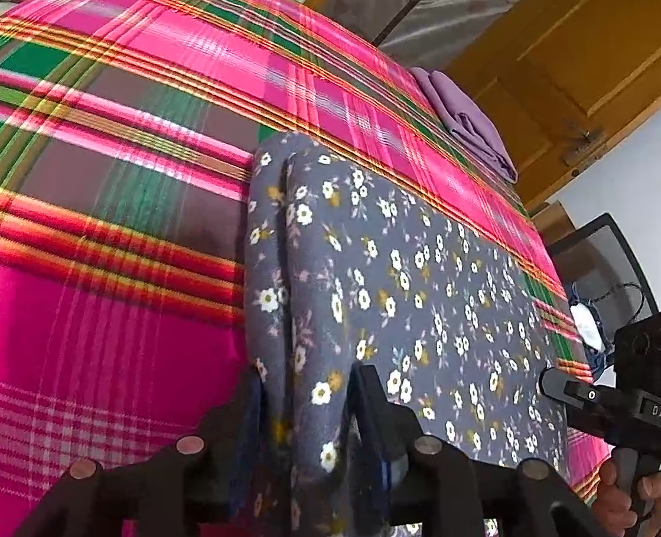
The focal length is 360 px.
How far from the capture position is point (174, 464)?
0.217 feet

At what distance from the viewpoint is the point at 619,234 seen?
0.844 metres

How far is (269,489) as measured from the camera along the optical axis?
95mm

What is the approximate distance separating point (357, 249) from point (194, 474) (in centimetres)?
11.9

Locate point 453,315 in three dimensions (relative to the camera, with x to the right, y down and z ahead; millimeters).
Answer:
(71, 27, 199)

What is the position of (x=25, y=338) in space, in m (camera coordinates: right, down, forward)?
(-0.095, 0.021, 0.081)

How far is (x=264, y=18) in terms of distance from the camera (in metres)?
0.342

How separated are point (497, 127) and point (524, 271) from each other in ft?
3.418

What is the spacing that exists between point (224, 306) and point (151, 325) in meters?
0.031

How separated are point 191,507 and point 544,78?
1.495 metres

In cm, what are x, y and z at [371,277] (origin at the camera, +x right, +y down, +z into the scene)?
(1.9, 0.4, 16.3)

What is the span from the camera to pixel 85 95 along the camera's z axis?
14.0 cm

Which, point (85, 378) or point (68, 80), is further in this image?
point (68, 80)

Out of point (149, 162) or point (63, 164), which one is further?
point (149, 162)

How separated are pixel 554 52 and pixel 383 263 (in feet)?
4.791

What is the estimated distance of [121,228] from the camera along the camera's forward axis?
0.123 metres

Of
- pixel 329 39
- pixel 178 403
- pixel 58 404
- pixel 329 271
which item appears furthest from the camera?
pixel 329 39

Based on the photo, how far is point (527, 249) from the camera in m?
0.465

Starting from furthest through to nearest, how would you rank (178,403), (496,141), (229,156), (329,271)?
(496,141) > (229,156) > (329,271) > (178,403)

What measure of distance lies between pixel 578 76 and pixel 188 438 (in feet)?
4.629

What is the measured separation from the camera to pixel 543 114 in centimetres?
101.9

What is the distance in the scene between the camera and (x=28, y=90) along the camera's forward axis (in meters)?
0.118

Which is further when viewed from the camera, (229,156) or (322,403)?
(229,156)
